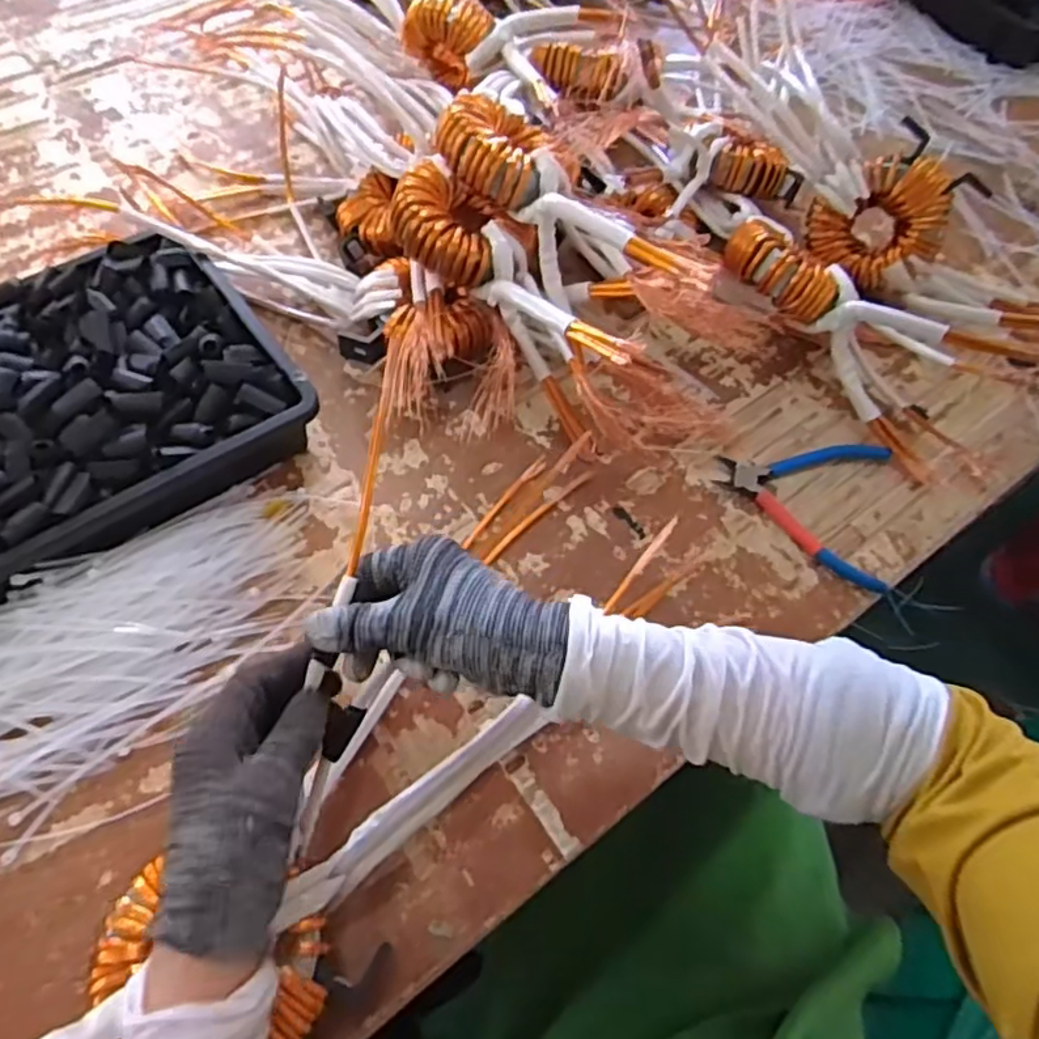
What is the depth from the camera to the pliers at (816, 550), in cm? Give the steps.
Edge pixels: (717, 459), (890, 459)
Actual span across the view: about 13.6 cm
Span in the image = 890 - 717 = 173 px
Focal length: about 750 px
Distance = focal length * actual span / span in the image = 750 * 13.6 / 173 = 59.0 cm
